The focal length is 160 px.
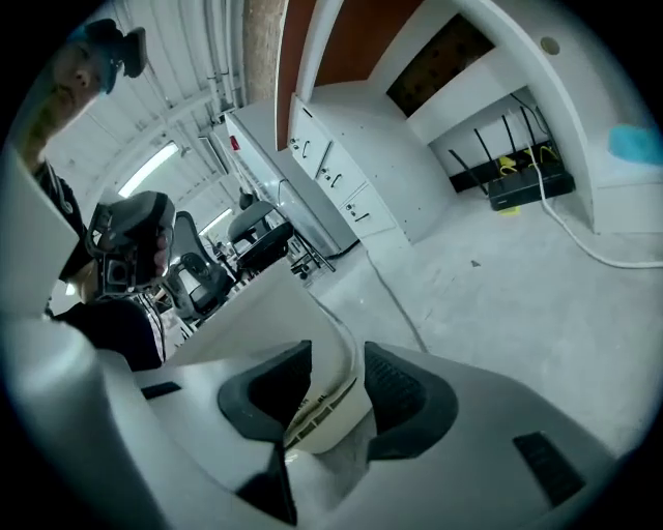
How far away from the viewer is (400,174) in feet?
1.682

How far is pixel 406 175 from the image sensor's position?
0.523 meters

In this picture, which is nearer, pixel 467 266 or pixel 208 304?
pixel 467 266

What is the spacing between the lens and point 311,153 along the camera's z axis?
56.5cm

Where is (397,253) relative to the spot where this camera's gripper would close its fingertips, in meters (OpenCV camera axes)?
(0.243, -0.102, 0.461)

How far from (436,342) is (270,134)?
1449mm

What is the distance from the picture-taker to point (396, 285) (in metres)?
0.404

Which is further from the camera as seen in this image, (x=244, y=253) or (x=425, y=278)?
(x=244, y=253)

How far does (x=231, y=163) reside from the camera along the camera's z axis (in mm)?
1725

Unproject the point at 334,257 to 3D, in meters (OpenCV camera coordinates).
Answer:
(-0.005, -0.072, 1.257)

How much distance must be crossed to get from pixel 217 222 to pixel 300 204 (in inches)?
171.21

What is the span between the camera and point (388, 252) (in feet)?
2.047

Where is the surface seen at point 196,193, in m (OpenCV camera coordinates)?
(-3.083, -1.633, 2.629)

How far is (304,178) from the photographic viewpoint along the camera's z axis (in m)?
1.003

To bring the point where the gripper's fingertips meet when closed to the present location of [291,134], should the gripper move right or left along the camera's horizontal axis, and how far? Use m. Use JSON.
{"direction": "left", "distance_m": 0.189}

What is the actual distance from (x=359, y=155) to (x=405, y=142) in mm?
269

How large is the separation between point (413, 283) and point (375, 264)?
0.861 ft

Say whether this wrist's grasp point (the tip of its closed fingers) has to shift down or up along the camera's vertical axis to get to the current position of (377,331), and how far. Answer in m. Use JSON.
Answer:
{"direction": "down", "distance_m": 0.084}

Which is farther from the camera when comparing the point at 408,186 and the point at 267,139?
the point at 267,139

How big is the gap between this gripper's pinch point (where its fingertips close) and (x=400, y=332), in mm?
216

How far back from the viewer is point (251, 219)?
112.0 cm

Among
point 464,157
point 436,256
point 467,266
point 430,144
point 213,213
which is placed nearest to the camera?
point 467,266

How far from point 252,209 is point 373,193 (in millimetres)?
1044

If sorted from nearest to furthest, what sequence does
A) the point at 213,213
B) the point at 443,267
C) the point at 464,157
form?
the point at 443,267 < the point at 464,157 < the point at 213,213

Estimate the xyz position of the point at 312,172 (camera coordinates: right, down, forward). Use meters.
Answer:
(-0.105, -0.441, 0.667)

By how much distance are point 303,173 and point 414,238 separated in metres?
0.891

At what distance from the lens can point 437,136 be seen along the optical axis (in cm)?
47.8
